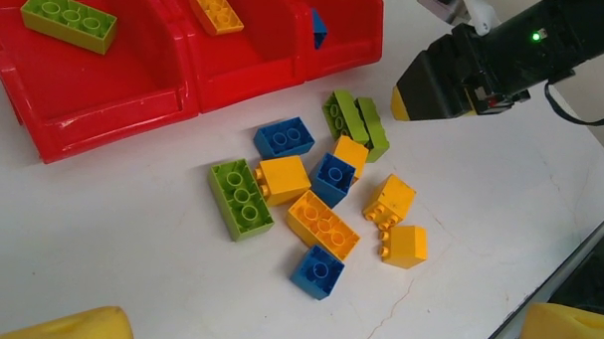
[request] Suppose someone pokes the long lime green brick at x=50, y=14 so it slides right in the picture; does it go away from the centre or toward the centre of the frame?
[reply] toward the centre
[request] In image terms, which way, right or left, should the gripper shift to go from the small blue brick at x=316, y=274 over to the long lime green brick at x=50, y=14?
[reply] left
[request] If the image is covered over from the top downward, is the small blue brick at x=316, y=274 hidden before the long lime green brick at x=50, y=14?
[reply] no
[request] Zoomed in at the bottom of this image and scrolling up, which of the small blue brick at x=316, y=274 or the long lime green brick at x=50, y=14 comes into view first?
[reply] the small blue brick
